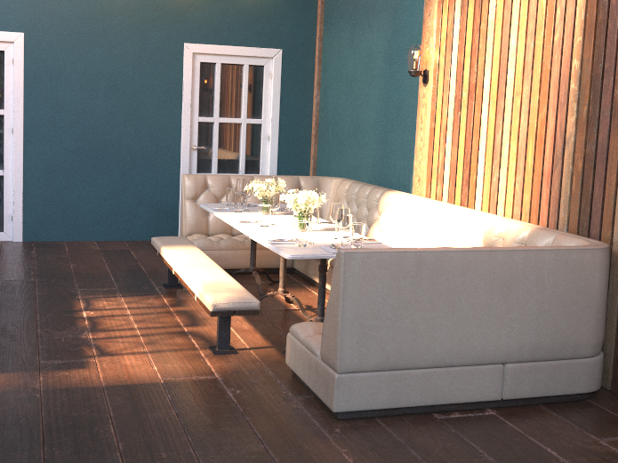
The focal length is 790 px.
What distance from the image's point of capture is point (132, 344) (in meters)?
4.98

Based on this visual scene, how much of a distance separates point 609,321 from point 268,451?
2231mm

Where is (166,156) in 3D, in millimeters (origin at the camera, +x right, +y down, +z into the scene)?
(-1588, -834, 8676)

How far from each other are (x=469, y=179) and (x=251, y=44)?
3757 mm

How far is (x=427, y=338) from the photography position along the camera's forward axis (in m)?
4.03

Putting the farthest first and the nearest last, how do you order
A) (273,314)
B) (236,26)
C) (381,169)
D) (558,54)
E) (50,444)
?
1. (236,26)
2. (381,169)
3. (273,314)
4. (558,54)
5. (50,444)

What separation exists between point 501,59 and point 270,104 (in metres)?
3.89

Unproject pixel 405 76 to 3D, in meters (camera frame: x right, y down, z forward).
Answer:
(0.87, -1.39, 7.08)

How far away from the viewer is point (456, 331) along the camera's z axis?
13.4 feet

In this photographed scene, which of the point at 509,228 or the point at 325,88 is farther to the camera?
the point at 325,88

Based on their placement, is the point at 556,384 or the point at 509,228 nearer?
the point at 556,384

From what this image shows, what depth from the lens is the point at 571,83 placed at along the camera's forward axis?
193 inches

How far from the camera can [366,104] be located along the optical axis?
310 inches

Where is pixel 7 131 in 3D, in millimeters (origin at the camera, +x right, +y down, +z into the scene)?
(-3179, -1049, 8085)

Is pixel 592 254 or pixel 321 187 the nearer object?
pixel 592 254

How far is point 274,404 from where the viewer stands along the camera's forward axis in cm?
412

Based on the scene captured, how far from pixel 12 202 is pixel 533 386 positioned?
595 cm

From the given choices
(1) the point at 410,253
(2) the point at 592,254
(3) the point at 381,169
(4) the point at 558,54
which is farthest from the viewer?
(3) the point at 381,169

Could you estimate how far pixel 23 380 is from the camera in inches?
167

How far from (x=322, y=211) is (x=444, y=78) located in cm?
213

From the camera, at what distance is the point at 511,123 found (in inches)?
217

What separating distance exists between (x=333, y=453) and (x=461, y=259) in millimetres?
1167

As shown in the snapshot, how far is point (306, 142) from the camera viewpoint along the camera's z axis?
921 cm
